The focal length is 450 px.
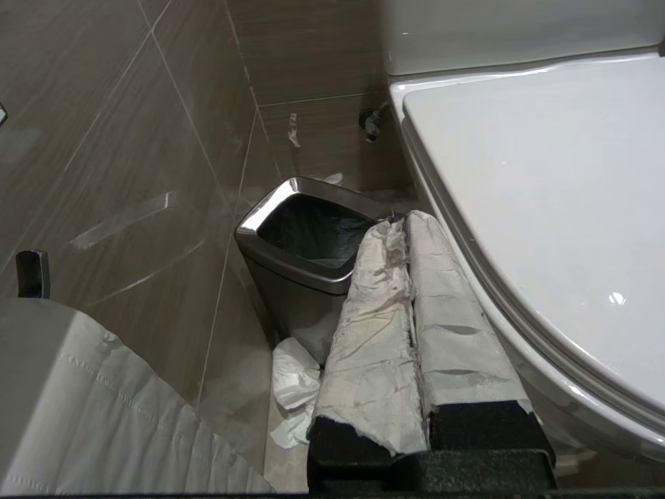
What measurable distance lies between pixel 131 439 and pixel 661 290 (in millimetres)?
411

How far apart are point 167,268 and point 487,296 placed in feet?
1.162

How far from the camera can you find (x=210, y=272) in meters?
0.647

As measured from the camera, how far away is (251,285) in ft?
2.657

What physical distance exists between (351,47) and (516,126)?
48.9 centimetres

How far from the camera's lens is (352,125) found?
1.024m

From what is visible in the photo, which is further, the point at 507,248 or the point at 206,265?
the point at 206,265

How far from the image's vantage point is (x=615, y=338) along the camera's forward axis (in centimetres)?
34.4

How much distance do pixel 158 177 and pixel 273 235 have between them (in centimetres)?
25.6

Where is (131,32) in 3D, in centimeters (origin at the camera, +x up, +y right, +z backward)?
(23.2, -21.4, -49.1)

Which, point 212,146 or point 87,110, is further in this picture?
point 212,146

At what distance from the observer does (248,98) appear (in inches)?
36.18

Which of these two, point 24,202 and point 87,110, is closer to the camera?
point 24,202

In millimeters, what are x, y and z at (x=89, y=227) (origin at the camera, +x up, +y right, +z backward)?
(19, -209, -397)

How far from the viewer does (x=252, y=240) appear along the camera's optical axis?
698 millimetres

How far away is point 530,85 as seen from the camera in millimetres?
563

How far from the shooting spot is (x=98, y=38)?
0.434 metres

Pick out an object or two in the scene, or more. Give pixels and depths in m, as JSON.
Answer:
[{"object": "steel bin", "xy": [309, 242], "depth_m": 0.826}]
